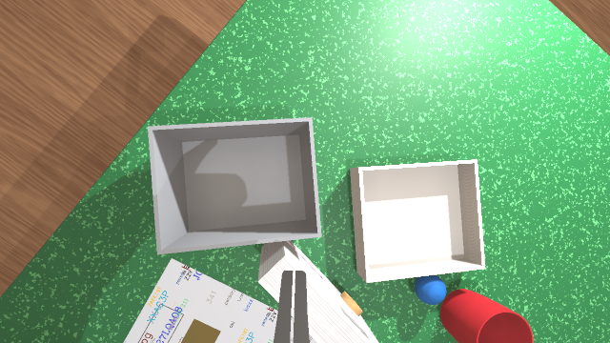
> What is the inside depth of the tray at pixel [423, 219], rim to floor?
Roughly 35 mm
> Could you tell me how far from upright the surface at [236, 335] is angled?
Roughly 90 deg
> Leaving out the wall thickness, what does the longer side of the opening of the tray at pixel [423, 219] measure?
Roughly 155 mm
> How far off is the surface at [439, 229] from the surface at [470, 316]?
Roughly 113 mm
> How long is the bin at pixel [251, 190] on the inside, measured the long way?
Roughly 152 mm
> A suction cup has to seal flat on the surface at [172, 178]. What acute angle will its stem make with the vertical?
Roughly 90 deg
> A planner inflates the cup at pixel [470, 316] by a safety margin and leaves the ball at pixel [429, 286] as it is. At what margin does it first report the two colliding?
Roughly 20 mm
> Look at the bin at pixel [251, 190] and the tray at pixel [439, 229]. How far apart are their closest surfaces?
Roughly 63 mm
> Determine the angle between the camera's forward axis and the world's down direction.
Roughly 7 deg
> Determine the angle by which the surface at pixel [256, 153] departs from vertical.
Roughly 90 deg
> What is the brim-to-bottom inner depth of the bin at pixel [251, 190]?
Roughly 94 mm
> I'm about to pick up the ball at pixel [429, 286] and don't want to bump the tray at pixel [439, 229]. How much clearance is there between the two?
Roughly 6 mm
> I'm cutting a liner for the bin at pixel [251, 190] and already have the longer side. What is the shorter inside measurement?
Roughly 115 mm
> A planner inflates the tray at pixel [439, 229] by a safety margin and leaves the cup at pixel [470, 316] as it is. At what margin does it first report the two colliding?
Roughly 38 mm
